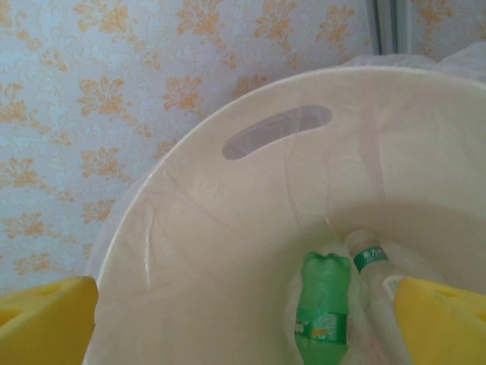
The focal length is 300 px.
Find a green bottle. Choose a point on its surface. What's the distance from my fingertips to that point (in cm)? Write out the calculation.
Where the fingertips would meet: pixel (247, 291), depth ≈ 9.3 cm
Green bottle: pixel (323, 300), depth ≈ 34.0 cm
Forward = object depth − fingertip depth = 34.0 − 9.3 = 24.7 cm
Right of the fingertips ≈ 8.9 cm
Down from the fingertips ≈ 10.4 cm
Total distance = √(forward² + right² + down²) = √(24.7² + 8.9² + 10.4²) = 28.2 cm
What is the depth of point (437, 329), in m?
0.075
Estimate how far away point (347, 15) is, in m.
0.391
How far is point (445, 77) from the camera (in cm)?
14.6
